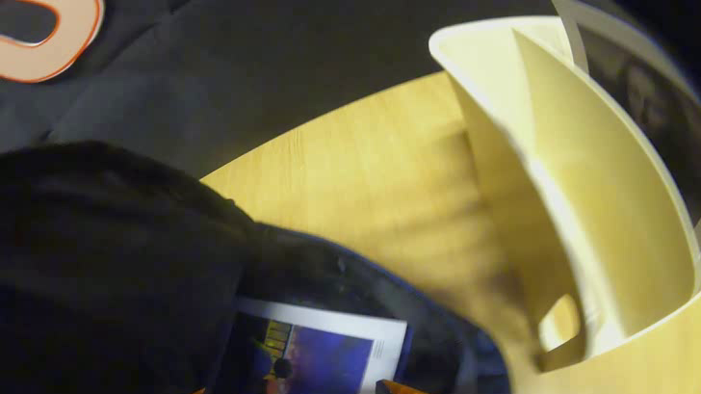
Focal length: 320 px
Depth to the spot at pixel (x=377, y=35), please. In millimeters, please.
397 millimeters

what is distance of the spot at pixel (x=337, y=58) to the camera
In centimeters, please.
43.0 centimeters

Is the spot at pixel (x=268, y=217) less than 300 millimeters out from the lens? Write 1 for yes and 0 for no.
0

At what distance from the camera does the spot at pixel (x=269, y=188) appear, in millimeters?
489 millimeters

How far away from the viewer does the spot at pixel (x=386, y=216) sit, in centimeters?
36.8 centimeters

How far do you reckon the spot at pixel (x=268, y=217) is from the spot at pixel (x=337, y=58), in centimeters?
29.8 centimeters

